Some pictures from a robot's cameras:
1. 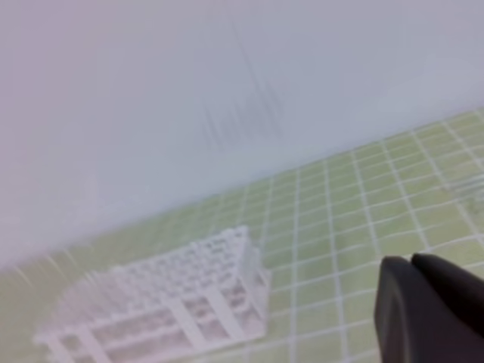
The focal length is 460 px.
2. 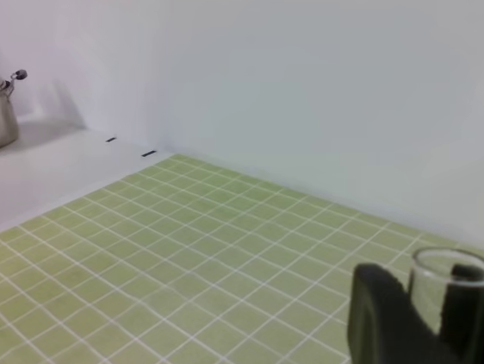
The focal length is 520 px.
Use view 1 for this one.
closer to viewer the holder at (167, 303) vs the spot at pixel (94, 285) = The holder at (167, 303)
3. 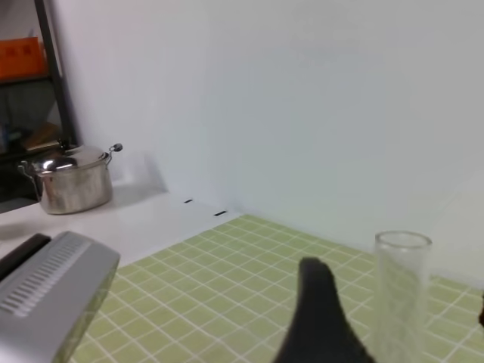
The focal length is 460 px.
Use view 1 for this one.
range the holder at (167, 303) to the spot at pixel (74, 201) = 21 inches
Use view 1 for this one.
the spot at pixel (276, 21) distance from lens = 28 inches
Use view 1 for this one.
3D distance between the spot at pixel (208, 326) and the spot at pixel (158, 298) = 2 inches
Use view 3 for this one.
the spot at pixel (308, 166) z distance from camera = 36 inches
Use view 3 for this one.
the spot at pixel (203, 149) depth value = 46 inches
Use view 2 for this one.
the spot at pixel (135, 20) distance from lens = 40 inches
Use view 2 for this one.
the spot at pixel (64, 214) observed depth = 34 inches
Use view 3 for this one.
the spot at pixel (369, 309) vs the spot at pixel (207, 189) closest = The spot at pixel (369, 309)
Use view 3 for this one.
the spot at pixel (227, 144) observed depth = 43 inches
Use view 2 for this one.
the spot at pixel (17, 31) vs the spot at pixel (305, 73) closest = The spot at pixel (305, 73)
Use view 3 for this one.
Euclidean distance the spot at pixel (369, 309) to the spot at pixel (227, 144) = 21 inches
